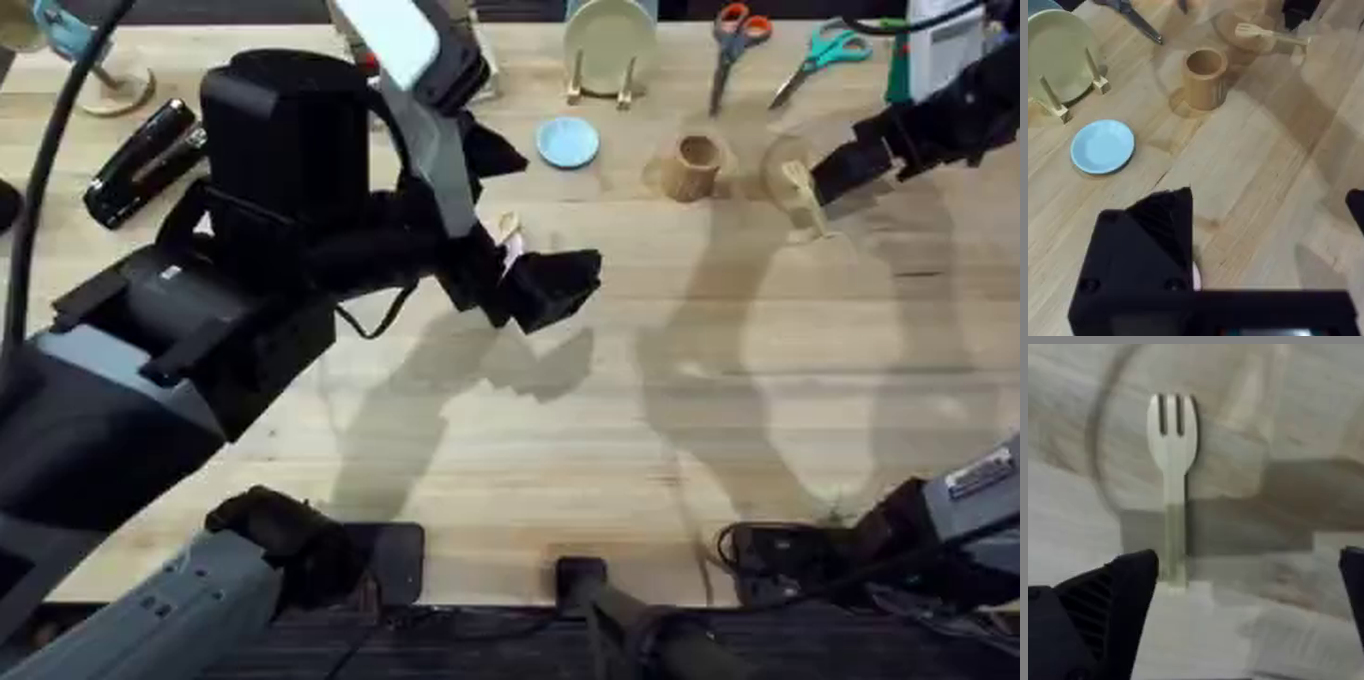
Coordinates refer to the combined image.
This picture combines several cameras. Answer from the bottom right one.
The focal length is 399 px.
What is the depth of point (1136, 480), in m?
0.217
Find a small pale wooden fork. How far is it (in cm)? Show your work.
Position in the image: (1172, 464)
Opposite edges: (1172, 394), (1172, 587)
Apparent size = 587 − 394 = 193 px
Actual size ≈ 11.2 cm
Distance = focal length × actual size / apparent size = 399 × 11.2 / 193 = 23.2 cm
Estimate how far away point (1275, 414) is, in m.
0.205
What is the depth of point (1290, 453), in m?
0.214
